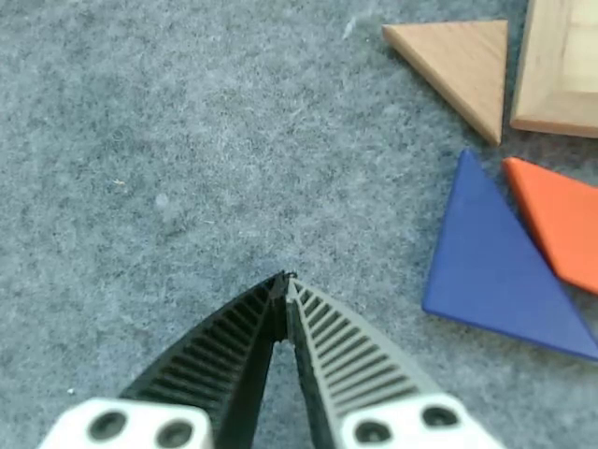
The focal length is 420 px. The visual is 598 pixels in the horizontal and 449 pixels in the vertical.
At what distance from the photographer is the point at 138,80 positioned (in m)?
0.15

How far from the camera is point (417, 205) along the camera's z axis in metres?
0.13

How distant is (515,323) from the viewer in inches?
4.40

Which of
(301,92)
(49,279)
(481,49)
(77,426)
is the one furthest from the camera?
(49,279)

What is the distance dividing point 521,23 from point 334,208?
77 millimetres

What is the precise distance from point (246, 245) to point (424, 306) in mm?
60

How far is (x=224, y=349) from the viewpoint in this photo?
9.7 cm

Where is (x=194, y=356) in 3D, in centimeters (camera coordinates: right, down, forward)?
(-2.3, 2.9, 9.4)

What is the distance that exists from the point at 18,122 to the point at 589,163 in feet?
0.66

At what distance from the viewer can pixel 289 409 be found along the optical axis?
135 millimetres

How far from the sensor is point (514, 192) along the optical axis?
11.8 cm

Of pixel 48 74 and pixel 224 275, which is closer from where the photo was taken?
pixel 224 275

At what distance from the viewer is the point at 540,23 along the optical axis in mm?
116

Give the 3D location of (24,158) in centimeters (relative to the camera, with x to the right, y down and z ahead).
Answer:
(-10.7, -2.6, 16.5)

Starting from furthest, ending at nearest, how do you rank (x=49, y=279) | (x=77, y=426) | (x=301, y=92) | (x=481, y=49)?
(x=49, y=279), (x=301, y=92), (x=481, y=49), (x=77, y=426)

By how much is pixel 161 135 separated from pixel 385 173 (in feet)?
0.26

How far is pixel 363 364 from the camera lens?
0.292ft

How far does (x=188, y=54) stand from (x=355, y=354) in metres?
0.12

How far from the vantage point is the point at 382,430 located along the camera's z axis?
0.07 meters

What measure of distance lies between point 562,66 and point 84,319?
0.17 metres

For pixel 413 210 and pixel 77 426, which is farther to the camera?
pixel 413 210

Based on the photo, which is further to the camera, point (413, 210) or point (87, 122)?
point (87, 122)

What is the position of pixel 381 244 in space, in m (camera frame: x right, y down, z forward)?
(0.026, 0.006, 0.131)
